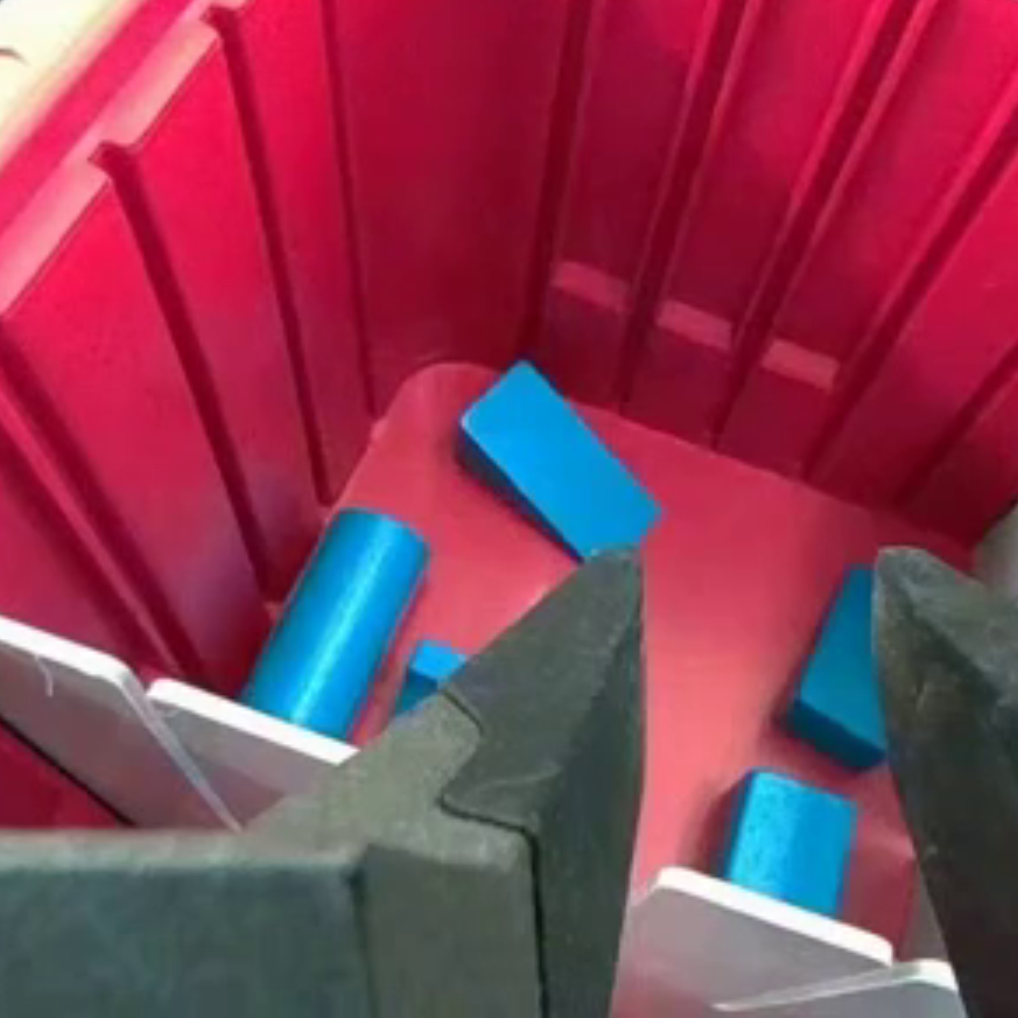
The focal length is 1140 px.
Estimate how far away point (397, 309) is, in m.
0.328
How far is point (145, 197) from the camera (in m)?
0.177
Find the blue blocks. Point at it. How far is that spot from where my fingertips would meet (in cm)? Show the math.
Where the fingertips would meet: at (762, 596), depth ≈ 11.0 cm
Blue blocks: at (554, 460), depth ≈ 35.1 cm
Forward = object depth - fingertip depth = 35.1 - 11.0 = 24.1 cm
Right of the fingertips ≈ -4.2 cm
Down from the fingertips ≈ 0.0 cm
Total distance = √(forward² + right² + down²) = √(24.1² + (-4.2)² + 0.0²) = 24.5 cm
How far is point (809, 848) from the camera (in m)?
0.294
